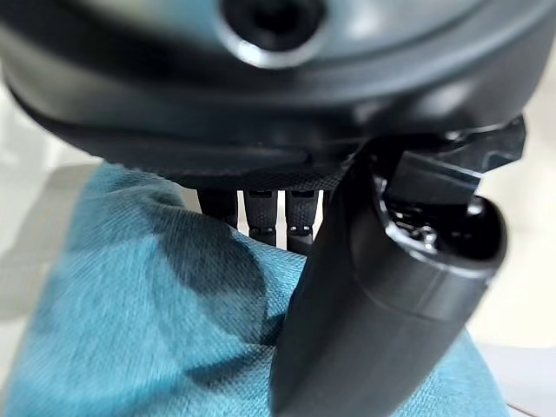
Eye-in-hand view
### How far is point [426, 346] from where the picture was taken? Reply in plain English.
Measured from the camera, point [426, 346] is 65 millimetres away.

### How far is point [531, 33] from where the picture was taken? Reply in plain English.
Measured from the camera, point [531, 33] is 42 millimetres away.

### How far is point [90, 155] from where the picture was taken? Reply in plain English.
Measured from the camera, point [90, 155] is 63 millimetres away.

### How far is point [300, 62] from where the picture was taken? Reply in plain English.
Measured from the camera, point [300, 62] is 46 millimetres away.

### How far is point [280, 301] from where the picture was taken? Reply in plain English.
Measured from the camera, point [280, 301] is 89 millimetres away.

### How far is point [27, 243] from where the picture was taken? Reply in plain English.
Measured from the camera, point [27, 243] is 149 millimetres away.

